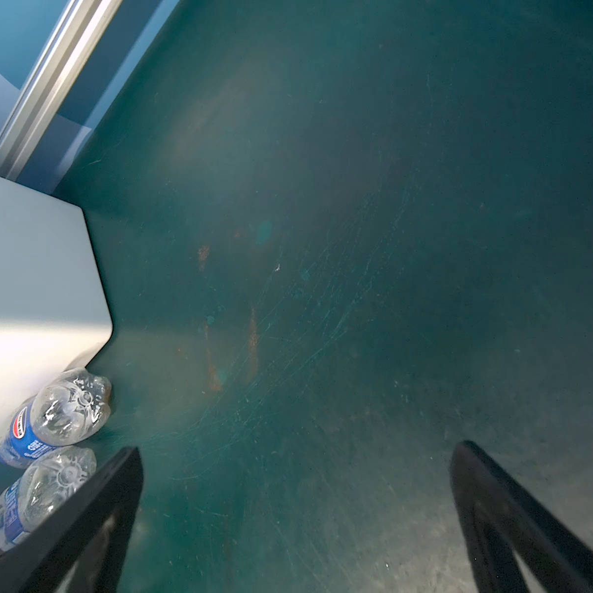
Measure the width of the bottle near x=57, y=418 from the image. Tell me briefly. It measures about 5.3 cm.
